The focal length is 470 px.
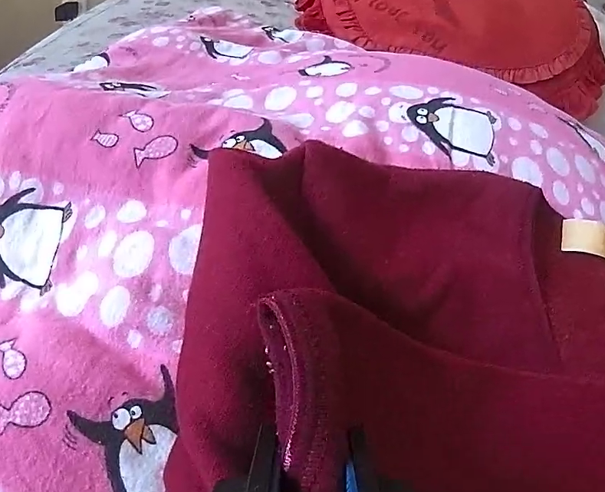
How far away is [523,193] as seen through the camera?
0.207m

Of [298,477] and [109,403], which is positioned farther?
[109,403]

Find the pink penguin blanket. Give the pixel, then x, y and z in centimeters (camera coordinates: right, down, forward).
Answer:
[25, 258], at (-12.7, 0.1, 19.2)

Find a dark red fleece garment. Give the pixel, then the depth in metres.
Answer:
(508, 381), 0.165 metres

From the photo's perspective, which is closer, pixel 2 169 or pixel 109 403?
pixel 109 403

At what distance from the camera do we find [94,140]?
0.693ft

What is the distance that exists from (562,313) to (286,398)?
0.466 ft

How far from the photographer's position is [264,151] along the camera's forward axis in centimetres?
21.4

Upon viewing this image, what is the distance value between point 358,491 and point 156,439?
0.082 m

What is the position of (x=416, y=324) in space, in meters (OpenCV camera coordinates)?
(0.041, 0.028, 0.166)

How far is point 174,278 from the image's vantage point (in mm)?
182

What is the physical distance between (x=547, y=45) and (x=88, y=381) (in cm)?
60.9

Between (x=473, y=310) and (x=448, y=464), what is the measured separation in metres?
0.063

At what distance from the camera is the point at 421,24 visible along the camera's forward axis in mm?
531

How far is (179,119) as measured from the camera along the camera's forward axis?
22.6 cm

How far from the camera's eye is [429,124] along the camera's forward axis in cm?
24.6

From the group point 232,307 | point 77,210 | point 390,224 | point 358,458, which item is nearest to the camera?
point 358,458

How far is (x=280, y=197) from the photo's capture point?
0.531 ft

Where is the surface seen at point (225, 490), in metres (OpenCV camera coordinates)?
(-0.017, 0.053, 0.093)
